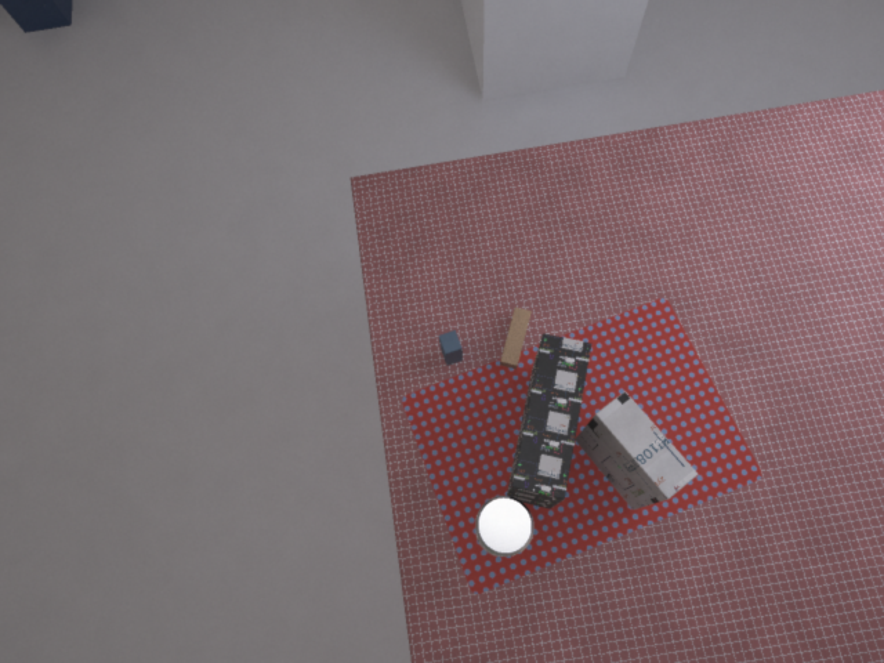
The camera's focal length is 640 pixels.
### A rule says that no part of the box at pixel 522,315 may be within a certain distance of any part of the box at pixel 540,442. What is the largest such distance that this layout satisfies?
21 millimeters.

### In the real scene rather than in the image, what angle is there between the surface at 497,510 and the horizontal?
0°.

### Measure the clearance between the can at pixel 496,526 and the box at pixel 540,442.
7 millimeters.

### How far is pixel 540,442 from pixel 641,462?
110 millimeters.

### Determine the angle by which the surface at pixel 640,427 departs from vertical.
90°.

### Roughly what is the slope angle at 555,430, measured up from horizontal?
0°.

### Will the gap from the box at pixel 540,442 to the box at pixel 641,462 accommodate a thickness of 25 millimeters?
No.

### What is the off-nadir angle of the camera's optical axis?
20°.

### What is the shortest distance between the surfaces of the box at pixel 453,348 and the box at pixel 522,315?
53 millimeters.

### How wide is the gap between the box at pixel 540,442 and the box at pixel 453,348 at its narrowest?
98 millimeters.

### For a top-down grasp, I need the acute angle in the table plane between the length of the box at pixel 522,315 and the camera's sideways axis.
74°.

